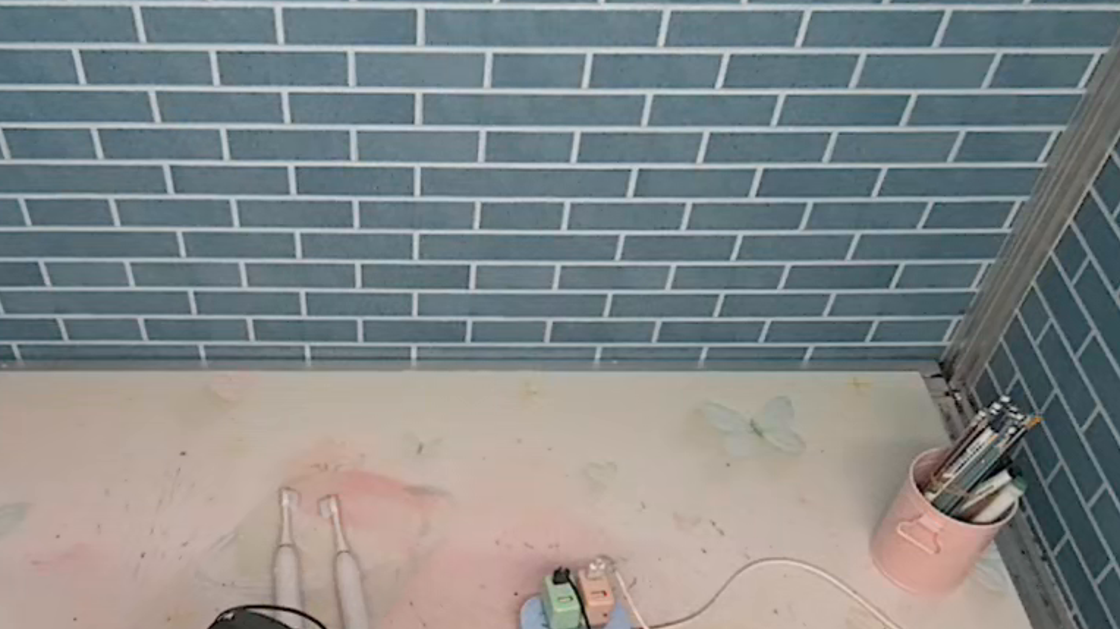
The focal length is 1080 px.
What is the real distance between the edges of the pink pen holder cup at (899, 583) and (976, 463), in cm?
13.3
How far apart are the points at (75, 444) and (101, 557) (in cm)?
16.5
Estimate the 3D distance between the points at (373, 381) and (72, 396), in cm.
34.1
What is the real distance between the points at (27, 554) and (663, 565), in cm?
63.3
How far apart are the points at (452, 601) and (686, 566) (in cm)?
23.6
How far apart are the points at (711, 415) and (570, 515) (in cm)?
21.7
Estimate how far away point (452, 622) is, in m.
1.028
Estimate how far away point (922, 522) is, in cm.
98.2
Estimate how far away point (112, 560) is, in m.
1.063
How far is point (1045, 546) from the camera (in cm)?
113.7
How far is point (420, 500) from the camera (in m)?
1.119
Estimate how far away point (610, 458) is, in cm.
115.4
